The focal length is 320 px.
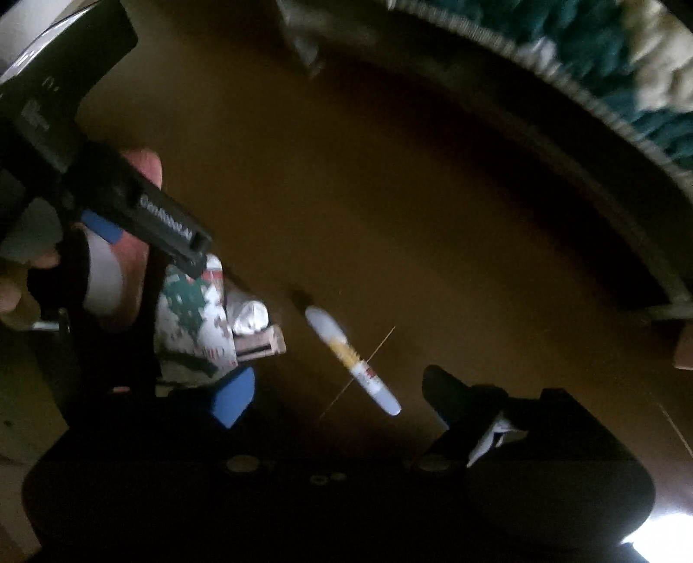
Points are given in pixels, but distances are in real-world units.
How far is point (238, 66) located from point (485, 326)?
0.512m

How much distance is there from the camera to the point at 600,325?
0.925ft

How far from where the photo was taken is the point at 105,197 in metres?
0.106

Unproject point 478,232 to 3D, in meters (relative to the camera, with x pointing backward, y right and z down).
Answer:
(-0.315, 0.140, -0.065)

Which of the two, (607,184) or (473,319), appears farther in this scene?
(473,319)

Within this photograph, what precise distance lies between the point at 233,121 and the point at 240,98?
0.043 meters

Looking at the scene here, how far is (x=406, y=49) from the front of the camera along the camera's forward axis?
24.2 cm

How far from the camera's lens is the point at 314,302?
13.34 inches

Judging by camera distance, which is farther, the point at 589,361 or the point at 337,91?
the point at 337,91

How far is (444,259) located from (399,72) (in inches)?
8.54

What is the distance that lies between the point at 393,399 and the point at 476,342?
103 mm

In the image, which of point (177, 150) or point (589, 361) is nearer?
point (589, 361)

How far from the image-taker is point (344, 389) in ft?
1.072

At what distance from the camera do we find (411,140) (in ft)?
1.095

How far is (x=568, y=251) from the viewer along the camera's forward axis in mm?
294

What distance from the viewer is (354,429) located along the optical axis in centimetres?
32.1

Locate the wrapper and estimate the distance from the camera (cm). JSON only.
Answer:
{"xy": [195, 320], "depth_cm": 30.8}

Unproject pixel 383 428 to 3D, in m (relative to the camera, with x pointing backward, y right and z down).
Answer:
(-0.316, 0.040, 0.143)
